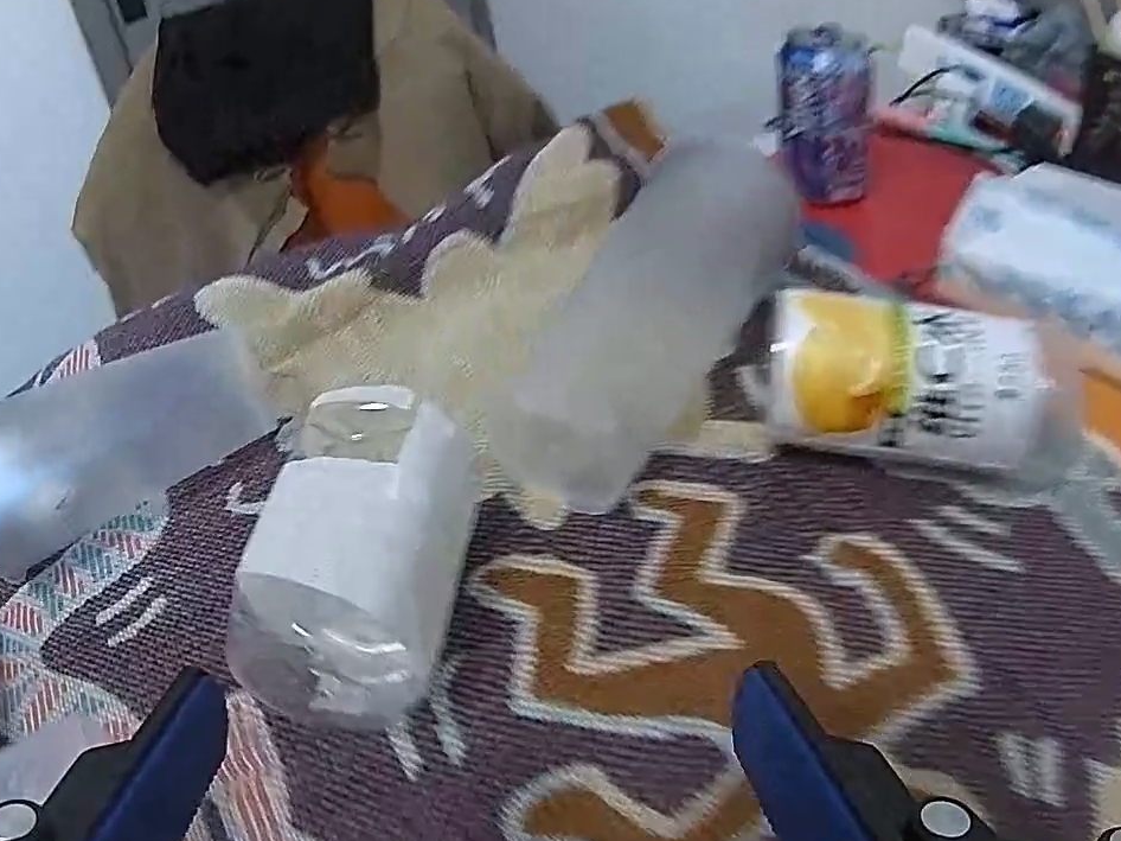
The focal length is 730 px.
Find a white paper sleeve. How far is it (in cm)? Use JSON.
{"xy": [352, 566], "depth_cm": 20.3}
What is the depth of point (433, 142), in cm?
71.8
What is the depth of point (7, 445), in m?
0.271
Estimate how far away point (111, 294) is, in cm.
85.8
